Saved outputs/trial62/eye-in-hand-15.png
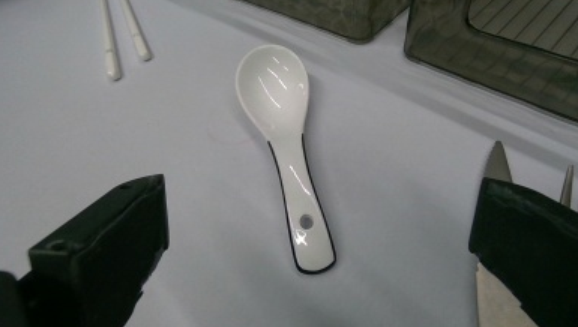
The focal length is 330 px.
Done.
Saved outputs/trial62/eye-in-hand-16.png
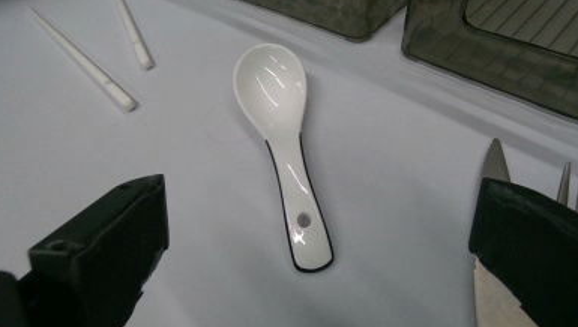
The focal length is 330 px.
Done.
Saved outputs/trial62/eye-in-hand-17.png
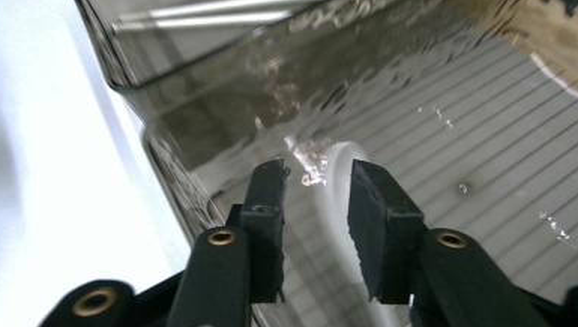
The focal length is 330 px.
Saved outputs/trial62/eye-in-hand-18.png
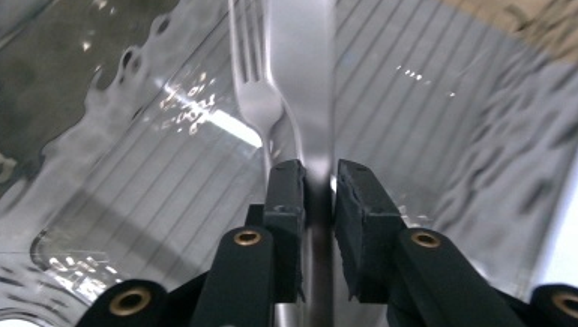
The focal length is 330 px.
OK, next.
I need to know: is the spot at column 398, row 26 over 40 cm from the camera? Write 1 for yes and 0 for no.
0

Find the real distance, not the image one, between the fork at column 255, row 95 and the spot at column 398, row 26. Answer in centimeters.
9.4 cm

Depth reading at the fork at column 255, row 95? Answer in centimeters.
16.4 cm

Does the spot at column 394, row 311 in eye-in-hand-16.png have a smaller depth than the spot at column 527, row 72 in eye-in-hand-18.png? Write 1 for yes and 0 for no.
1

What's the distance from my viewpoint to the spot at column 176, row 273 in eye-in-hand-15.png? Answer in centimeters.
14.3 cm

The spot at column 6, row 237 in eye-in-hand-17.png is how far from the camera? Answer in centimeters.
18.5 cm

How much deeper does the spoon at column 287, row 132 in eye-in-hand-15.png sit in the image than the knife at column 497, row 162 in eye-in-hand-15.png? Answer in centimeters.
3.2 cm

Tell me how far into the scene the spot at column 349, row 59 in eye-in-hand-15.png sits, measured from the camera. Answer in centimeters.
21.4 cm

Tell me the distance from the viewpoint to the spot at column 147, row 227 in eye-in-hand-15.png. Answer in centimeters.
7.5 cm

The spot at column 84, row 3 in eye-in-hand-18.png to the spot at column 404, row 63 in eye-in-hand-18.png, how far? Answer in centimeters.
15.1 cm

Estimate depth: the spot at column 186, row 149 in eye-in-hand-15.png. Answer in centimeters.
18.8 cm

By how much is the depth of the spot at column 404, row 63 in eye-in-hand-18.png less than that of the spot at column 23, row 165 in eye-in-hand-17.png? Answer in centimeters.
2.7 cm

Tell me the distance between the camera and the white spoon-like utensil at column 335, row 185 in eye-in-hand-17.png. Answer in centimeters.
18.5 cm

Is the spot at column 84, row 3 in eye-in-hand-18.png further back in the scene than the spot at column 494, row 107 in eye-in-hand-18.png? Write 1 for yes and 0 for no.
0

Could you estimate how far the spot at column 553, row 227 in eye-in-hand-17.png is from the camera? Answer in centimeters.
16.7 cm

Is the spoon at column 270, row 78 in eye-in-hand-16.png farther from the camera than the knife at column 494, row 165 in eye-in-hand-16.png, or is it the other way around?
the spoon

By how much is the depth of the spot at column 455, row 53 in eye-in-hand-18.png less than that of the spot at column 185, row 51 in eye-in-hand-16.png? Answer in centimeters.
6.4 cm

